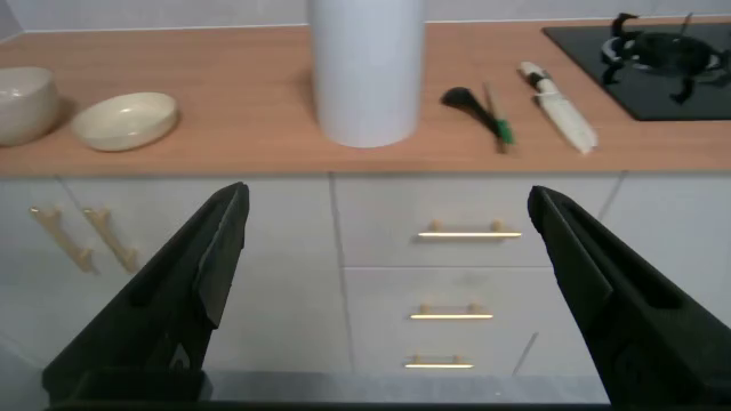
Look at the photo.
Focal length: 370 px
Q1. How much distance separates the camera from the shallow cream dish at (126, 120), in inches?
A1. 19 inches

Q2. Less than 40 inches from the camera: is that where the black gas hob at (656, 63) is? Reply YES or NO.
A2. YES

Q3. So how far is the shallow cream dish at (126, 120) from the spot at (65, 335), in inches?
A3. 22 inches

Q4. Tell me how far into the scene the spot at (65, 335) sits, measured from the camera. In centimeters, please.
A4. 75 centimeters

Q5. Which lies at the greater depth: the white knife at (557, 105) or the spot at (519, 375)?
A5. the spot at (519, 375)

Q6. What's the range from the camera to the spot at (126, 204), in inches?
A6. 19 inches

